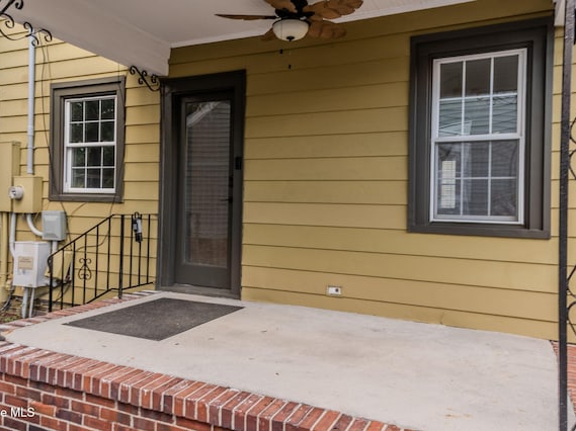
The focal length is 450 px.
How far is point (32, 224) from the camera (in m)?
5.17
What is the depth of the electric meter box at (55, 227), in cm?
495.3
